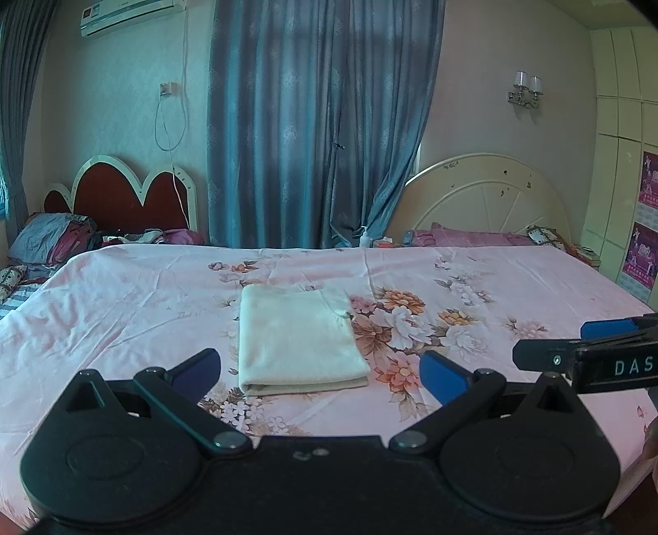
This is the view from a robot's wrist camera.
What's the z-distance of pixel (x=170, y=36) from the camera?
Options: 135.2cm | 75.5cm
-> 135.2cm
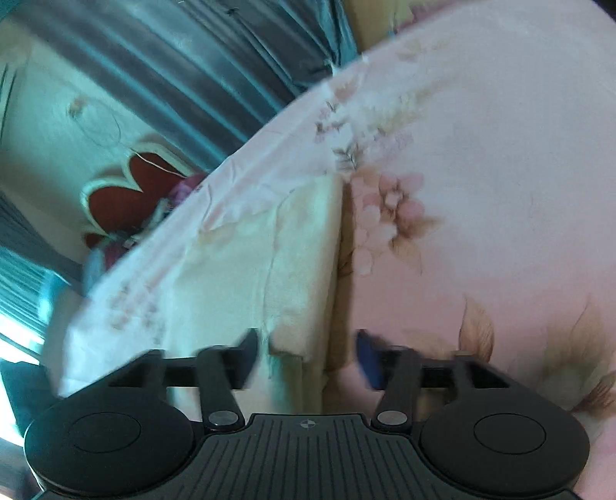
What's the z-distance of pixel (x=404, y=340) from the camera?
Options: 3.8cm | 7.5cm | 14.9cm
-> 14.9cm
